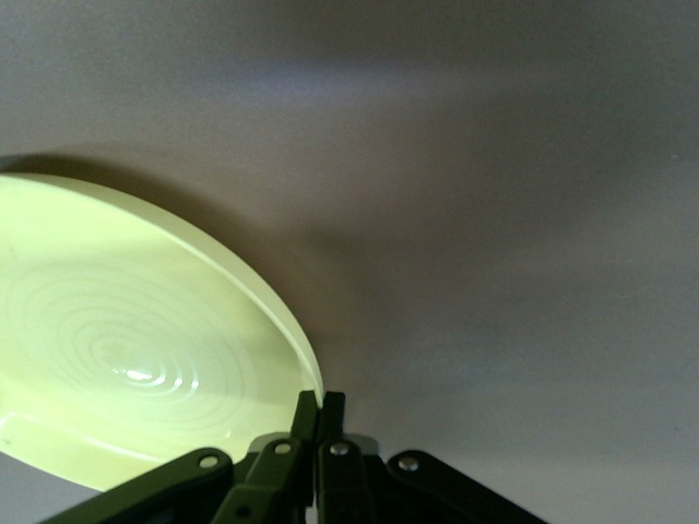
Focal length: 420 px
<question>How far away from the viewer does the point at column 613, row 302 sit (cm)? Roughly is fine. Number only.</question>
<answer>13</answer>
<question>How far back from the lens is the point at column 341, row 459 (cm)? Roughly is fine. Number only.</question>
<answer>11</answer>
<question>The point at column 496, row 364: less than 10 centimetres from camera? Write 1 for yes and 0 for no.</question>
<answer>0</answer>
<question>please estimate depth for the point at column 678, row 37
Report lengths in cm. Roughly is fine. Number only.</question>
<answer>9</answer>
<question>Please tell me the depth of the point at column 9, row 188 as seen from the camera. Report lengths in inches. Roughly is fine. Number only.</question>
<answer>5</answer>
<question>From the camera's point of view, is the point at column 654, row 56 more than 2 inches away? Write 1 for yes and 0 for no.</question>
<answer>1</answer>
